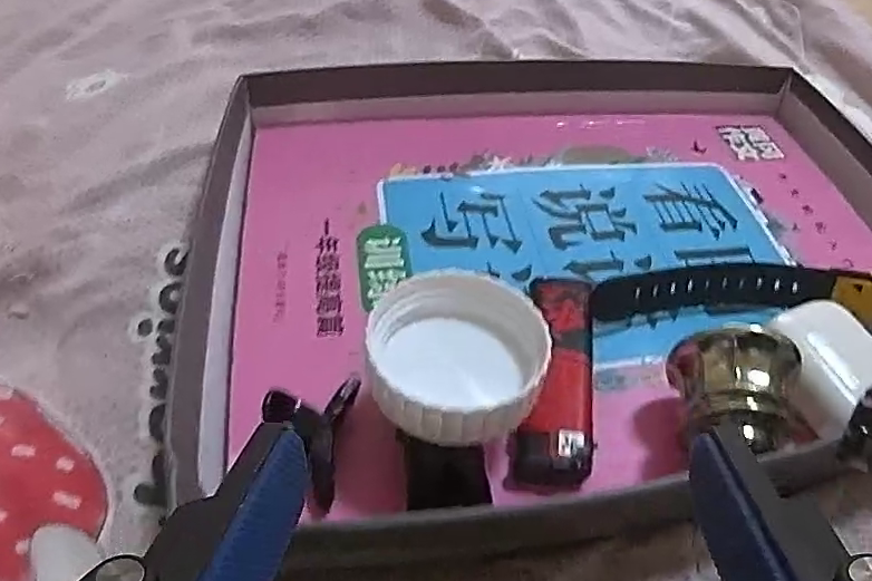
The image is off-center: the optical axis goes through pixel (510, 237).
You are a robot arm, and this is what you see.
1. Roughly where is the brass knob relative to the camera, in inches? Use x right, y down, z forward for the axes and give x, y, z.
2.6, 1.4, 7.3
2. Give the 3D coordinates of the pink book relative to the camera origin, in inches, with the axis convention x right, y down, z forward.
-3.2, -0.9, 11.1
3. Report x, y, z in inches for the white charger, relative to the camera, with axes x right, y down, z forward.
4.4, 1.4, 8.4
